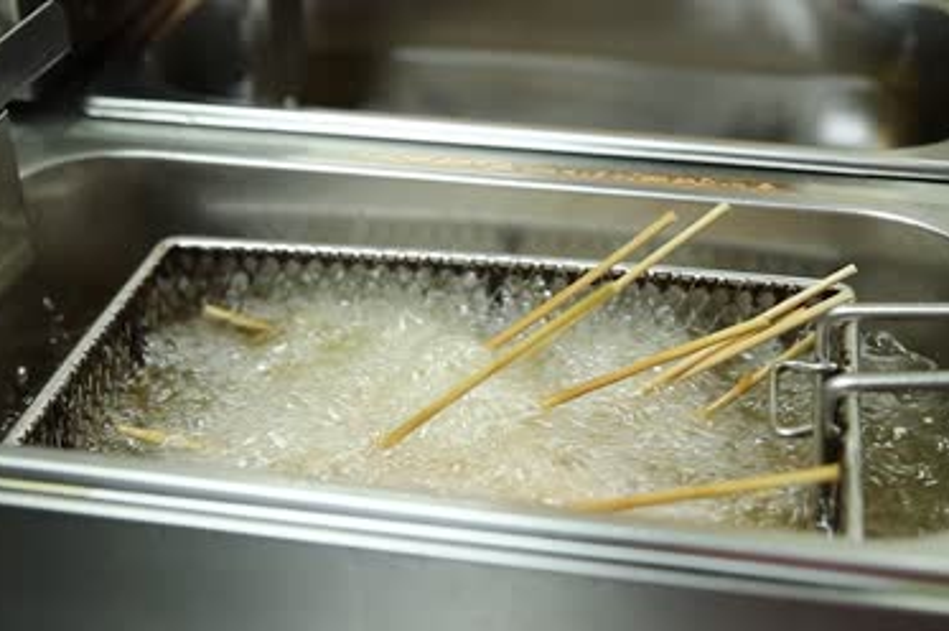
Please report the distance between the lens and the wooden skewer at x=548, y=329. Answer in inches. 26.7 inches or so.
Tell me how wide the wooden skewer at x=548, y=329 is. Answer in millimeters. Close to 5 millimeters.
